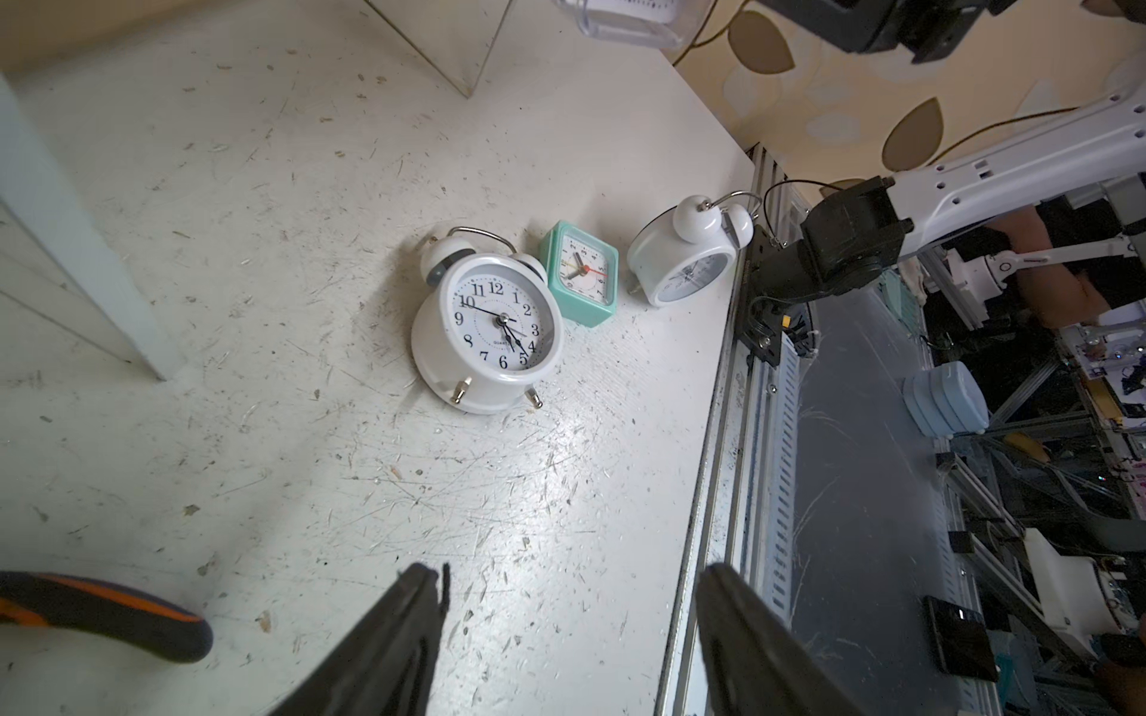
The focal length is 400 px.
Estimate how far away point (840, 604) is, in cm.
38.9
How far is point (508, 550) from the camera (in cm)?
23.6
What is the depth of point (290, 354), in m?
0.207
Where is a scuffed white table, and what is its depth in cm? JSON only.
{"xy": [248, 260], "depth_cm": 20.9}
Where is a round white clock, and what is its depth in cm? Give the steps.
Location: (490, 322)
Opposite edges: (412, 331), (564, 335)
Span in the image = √((564 - 412)² + (335 - 331)²) = 152 px
Physical span ≈ 8.8 cm
Depth = focal length · physical span / span in the image = 400 · 8.8 / 152 = 23.2 cm
